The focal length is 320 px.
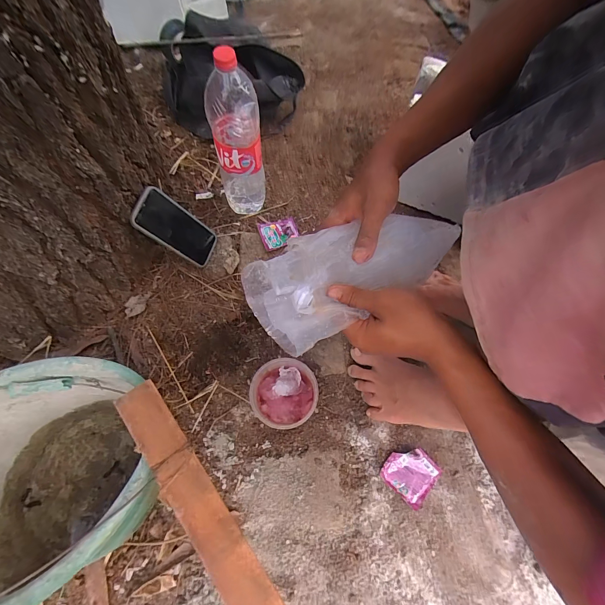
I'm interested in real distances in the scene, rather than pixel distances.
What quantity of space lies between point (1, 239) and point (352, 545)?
2.062 ft

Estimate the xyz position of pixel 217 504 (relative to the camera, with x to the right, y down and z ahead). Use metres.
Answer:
(-0.082, 0.194, 0.306)

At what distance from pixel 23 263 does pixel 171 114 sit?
0.65 metres

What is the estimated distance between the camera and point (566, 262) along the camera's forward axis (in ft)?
0.57

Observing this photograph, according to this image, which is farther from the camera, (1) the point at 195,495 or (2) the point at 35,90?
(2) the point at 35,90

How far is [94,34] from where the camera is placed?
0.41m

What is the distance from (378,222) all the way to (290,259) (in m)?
0.10

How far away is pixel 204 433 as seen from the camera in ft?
1.70

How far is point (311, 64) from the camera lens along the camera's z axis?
1057mm

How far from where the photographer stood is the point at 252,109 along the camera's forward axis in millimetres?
508

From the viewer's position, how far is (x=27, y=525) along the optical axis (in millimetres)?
462

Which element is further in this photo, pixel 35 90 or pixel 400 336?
pixel 35 90

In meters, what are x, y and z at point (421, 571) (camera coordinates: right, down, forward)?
(0.164, 0.371, 0.438)

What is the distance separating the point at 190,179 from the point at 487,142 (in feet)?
2.42

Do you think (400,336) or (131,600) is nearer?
(400,336)

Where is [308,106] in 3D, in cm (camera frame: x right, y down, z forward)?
(1.9, -57.9, 93.7)

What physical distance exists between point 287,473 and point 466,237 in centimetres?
41.7

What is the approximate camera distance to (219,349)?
0.58m

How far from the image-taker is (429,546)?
0.45 m

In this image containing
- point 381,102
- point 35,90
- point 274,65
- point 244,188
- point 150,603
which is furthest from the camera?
point 381,102

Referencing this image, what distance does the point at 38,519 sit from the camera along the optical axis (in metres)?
0.47

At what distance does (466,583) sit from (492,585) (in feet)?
0.11

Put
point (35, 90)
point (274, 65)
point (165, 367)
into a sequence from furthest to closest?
1. point (274, 65)
2. point (165, 367)
3. point (35, 90)
